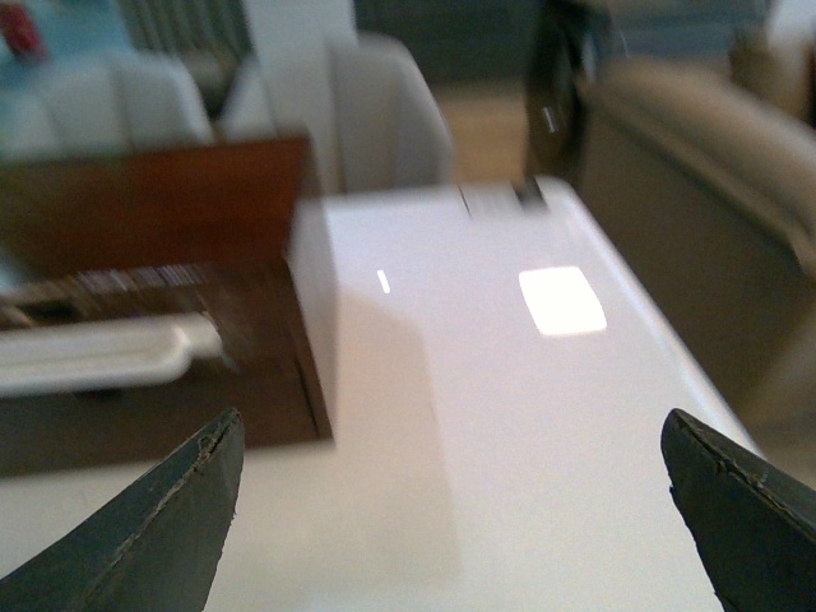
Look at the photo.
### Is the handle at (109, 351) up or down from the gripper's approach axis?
down

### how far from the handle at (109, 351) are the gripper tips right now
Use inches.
~12.8in

